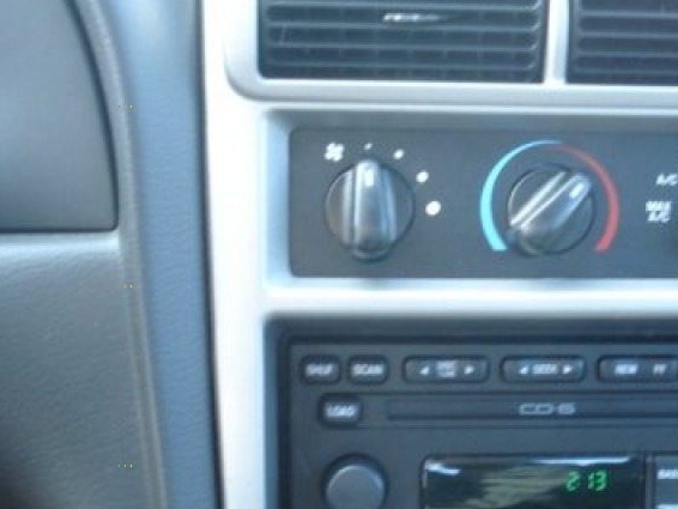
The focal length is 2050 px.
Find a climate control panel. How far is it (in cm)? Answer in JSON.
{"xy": [543, 205], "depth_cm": 74.8}
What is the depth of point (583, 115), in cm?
75.6
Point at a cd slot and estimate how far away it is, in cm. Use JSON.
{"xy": [548, 408], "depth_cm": 78.8}
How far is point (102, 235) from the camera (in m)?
0.748
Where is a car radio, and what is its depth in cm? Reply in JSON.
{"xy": [530, 468], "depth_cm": 79.0}
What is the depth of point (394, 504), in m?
0.784
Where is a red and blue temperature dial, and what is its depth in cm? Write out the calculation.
Pixel: (549, 200)
Edges: (480, 201), (618, 200)
Size in the image = sqrt((618 - 480)^2 + (201 - 200)^2) = 138 px
True size: about 5.1 cm
Depth = focal length * true size / size in the image = 2050 * 5.1 / 138 = 75.8 cm
